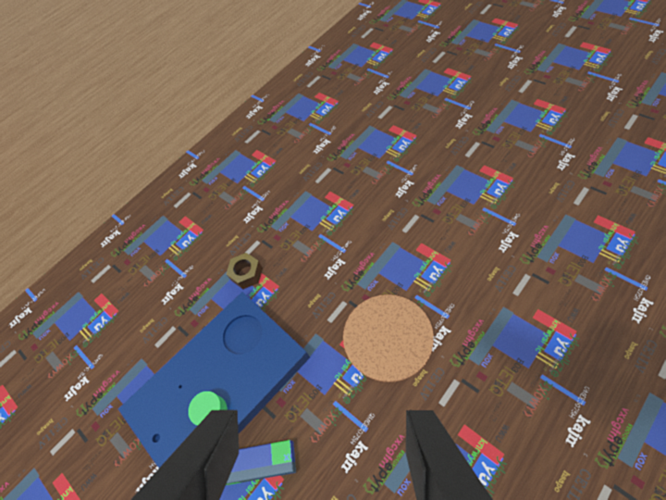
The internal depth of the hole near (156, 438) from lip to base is 0.6 cm.
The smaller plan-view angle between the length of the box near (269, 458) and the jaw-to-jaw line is 9°.
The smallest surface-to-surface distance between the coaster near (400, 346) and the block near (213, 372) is 4.1 cm.
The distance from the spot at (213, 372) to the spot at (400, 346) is 21.3 cm.
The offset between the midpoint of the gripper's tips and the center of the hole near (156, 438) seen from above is 23.3 cm.
